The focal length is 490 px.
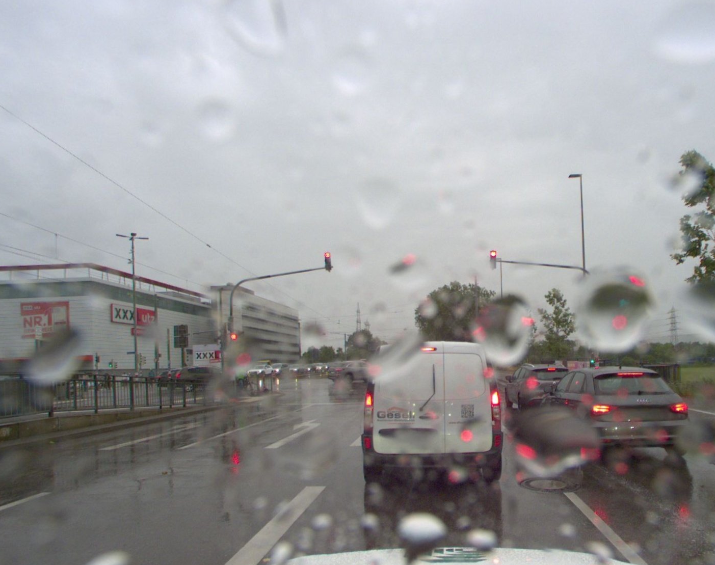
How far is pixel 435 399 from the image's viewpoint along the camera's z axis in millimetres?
5658

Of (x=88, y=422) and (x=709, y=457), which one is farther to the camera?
(x=88, y=422)

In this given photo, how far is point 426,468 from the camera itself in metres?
5.48

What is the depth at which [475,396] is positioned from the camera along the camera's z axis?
563 centimetres

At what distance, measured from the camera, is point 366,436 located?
5.77m

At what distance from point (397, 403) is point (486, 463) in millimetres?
1264

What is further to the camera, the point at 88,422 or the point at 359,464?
the point at 88,422

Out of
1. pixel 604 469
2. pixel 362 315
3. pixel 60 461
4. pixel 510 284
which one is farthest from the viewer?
pixel 510 284

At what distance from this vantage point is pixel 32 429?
11.0 metres

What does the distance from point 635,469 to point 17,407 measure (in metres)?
11.7

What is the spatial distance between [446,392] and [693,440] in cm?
396

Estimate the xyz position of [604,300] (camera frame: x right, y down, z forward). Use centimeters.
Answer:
(1154, 71, 2160)

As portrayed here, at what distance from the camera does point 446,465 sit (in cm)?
541

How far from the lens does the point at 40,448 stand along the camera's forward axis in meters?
10.3

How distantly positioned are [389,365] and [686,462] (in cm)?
462

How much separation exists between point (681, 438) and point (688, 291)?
54.7 ft

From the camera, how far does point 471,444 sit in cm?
549

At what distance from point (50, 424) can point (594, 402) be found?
11.1 meters

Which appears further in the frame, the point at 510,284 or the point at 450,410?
the point at 510,284

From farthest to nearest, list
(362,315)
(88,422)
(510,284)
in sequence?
(510,284) → (88,422) → (362,315)

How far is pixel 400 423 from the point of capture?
569 centimetres

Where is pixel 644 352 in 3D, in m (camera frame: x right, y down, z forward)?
(13.03, 2.99, 20.39)

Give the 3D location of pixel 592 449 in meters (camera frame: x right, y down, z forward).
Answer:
(3.51, 2.41, 6.63)
